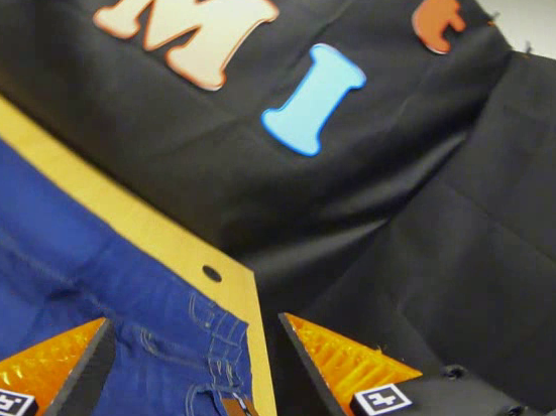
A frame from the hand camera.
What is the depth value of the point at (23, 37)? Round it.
That's 17 inches.
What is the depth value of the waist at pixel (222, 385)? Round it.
That's 15 inches.
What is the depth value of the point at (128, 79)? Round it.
That's 21 inches.
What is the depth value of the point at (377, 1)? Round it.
That's 23 inches.
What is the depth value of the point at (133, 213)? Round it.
That's 25 inches.
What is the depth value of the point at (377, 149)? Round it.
That's 30 inches.
